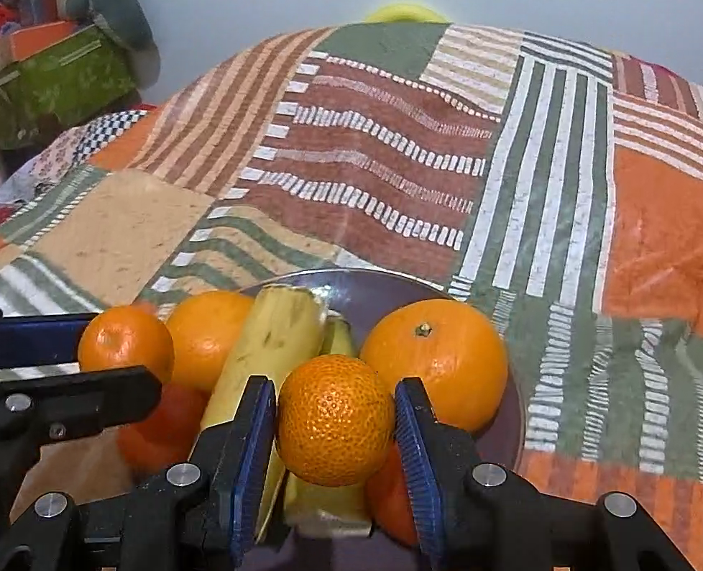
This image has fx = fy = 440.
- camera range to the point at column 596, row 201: 11 inches
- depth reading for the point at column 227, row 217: 13 inches
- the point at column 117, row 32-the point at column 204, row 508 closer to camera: the point at column 204, row 508
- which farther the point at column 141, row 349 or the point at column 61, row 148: the point at column 61, row 148
